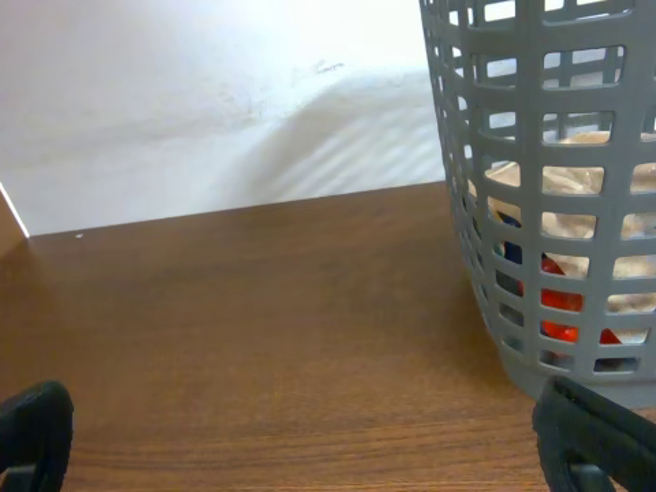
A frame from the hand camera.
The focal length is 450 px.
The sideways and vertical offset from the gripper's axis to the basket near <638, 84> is 110 millimetres to the right and 56 millimetres up.
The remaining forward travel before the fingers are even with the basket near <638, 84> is 91 millimetres.
